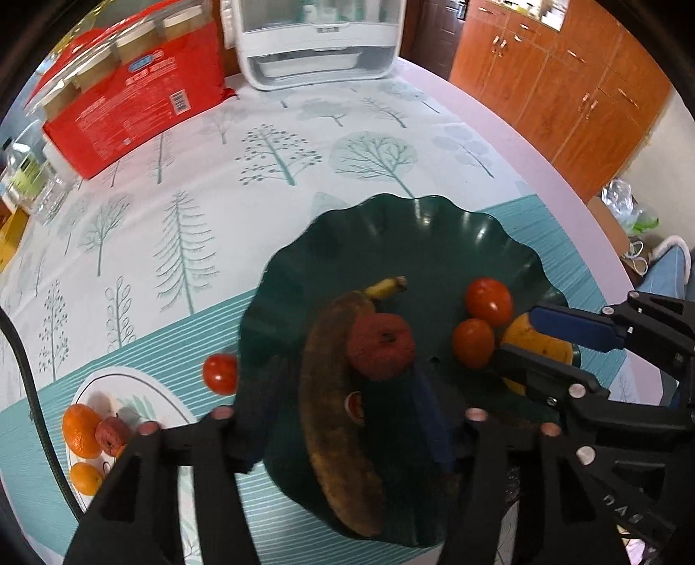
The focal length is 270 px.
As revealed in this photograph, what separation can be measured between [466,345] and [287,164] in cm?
22.6

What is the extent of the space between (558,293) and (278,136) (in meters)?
0.321

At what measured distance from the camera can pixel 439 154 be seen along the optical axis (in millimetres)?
259

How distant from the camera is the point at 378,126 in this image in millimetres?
274

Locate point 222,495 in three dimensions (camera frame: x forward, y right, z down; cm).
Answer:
(4.5, -2.9, 4.8)

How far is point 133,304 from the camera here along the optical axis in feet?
0.578

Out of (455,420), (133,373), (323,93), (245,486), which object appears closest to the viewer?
(455,420)

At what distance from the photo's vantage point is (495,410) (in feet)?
0.480

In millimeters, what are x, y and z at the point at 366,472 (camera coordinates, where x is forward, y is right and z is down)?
(108, 10, 86)

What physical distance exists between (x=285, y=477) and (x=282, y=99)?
426 mm

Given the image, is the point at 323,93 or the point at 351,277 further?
the point at 323,93

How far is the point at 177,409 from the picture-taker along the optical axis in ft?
0.485

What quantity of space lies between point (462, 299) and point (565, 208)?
24.3cm

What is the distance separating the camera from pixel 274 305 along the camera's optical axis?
0.524 feet

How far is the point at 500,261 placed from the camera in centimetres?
18.6

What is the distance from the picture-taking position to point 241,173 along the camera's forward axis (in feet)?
0.773

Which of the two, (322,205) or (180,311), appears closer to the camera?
(180,311)
